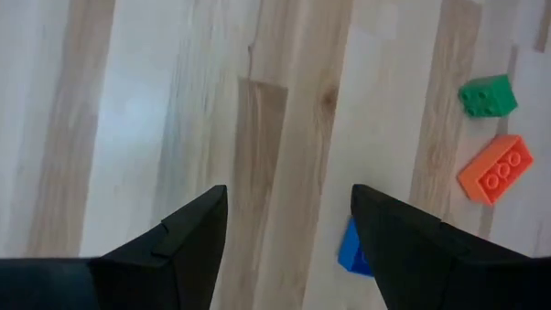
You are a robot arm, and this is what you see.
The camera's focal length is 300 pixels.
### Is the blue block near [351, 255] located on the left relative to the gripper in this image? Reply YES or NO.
NO

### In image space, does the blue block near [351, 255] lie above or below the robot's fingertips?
below

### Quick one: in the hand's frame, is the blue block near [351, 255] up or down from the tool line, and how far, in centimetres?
down by 10.6 centimetres

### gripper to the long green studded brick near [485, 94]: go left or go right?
right

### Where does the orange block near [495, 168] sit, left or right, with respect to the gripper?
right

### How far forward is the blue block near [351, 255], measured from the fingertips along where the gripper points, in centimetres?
around 9.6 centimetres

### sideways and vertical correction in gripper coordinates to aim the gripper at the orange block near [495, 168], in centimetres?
right by 20.0 centimetres; down by 5.2 centimetres

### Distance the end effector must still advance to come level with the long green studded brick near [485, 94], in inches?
around 6.1 inches

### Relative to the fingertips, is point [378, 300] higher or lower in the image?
lower

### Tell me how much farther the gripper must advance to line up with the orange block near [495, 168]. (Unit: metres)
around 0.146 metres

